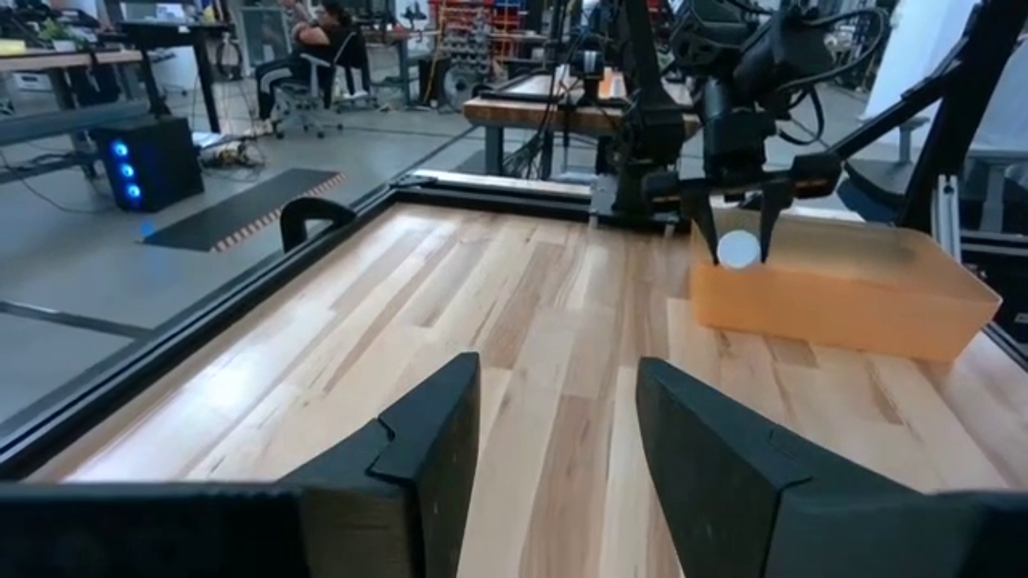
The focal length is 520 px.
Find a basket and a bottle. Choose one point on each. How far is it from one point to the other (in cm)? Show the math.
Basket: at (852, 297), depth ≈ 46.1 cm
Bottle: at (738, 248), depth ≈ 48.4 cm
Difference across the image ≈ 10.4 cm
Depth difference = 48.4 - 46.1 = 2.3 cm
Straight-line distance = sqrt(difference across the image^2 + depth difference^2) = sqrt(10.4^2 + 2.3^2) = 10.7 cm
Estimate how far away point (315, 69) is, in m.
4.723
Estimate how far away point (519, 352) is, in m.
0.470
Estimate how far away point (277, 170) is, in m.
3.910
